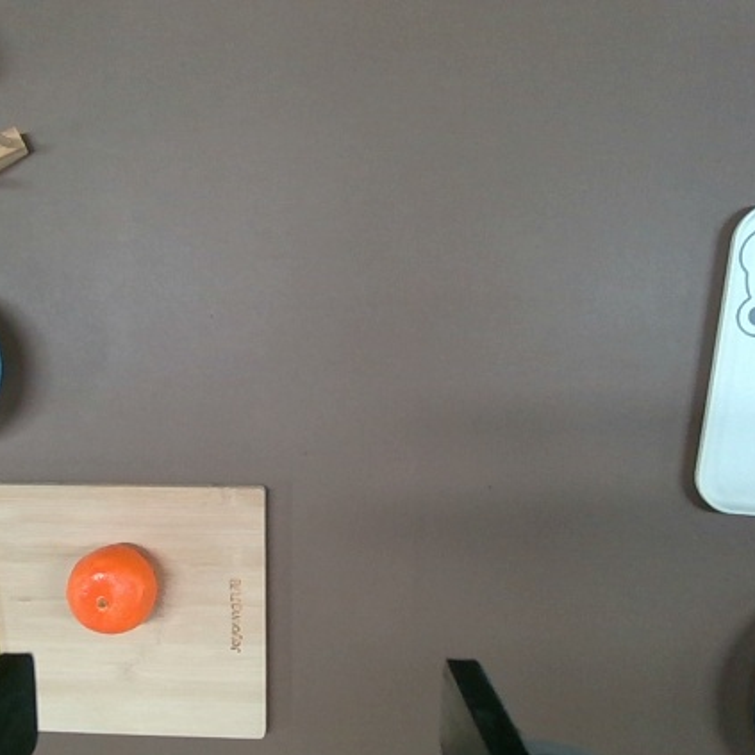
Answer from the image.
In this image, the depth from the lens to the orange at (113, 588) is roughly 57 centimetres.
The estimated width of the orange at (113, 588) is 7 centimetres.
